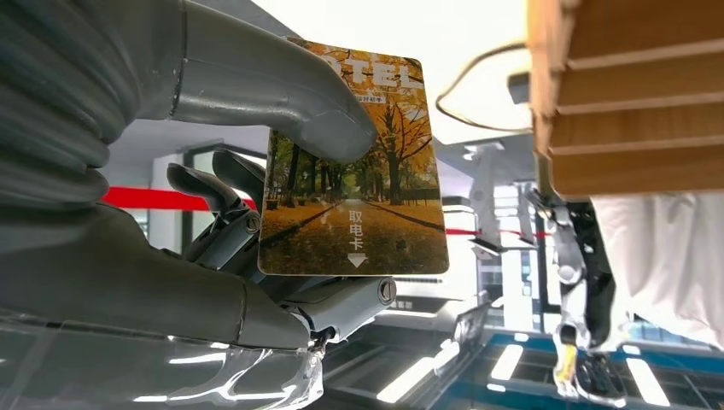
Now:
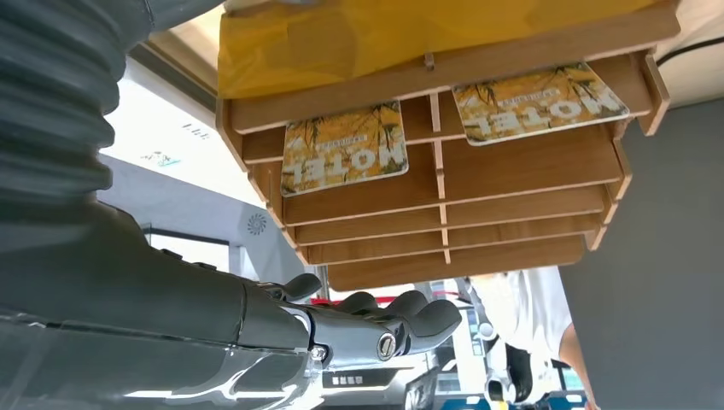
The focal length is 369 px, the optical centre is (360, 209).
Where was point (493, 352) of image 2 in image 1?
[571, 296]
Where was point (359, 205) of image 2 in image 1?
out of view
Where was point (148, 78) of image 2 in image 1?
out of view
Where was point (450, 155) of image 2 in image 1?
out of view
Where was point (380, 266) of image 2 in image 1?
[653, 160]
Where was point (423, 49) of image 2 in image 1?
out of view
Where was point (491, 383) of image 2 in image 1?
[564, 327]
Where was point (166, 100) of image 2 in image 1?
out of view
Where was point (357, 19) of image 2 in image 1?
out of view
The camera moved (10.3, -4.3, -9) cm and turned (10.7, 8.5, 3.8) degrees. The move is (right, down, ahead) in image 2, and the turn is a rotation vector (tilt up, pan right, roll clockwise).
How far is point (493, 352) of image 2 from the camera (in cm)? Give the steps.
Match in image 1: (571, 296)
Lens distortion: small
With the camera's turn undone = (571, 296) rotated by (-10.7, -8.5, -3.8) degrees = (521, 351)
Disparity in x = 521 - 493 = 28 px
Pixels from centre = 521 - 360 = 161 px
Depth = (focal length * move right - pixels from centre * move ahead) / disparity = (369 * 10.3 - 161 * (-9)) / 28 = (3800.7 - (-1449)) / 28 = 5249.7 / 28 = 187.5 cm
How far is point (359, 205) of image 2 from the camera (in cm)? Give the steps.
Match in image 1: out of view, so can't triangulate
Depth by eye ~ 23.5 cm
